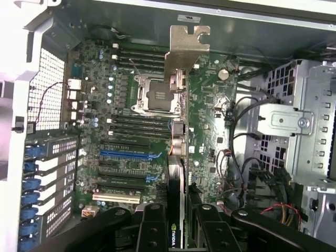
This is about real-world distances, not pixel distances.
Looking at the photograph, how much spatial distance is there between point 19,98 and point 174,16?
20.8 centimetres

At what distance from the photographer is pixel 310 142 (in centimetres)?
31.7

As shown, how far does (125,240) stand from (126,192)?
12.06 inches

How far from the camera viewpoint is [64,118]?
358 mm

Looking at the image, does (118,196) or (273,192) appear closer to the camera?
(273,192)

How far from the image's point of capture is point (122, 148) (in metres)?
0.385

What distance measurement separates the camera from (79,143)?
0.384 m

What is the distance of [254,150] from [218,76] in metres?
0.161

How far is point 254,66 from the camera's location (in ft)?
1.325

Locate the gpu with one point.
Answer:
(177, 172)

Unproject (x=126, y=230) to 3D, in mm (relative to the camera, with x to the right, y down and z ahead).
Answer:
(-19, 47, 95)

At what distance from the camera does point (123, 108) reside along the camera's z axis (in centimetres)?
38.4

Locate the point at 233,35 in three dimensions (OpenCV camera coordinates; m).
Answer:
(0.097, -0.136, 0.302)

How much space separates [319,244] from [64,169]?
34.5 cm

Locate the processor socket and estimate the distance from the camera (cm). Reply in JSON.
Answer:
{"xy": [157, 97], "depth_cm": 38.3}

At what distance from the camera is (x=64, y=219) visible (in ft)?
1.156

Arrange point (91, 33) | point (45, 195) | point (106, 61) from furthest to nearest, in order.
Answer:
1. point (106, 61)
2. point (91, 33)
3. point (45, 195)

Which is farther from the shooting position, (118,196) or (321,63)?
(118,196)

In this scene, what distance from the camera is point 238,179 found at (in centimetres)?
39.2
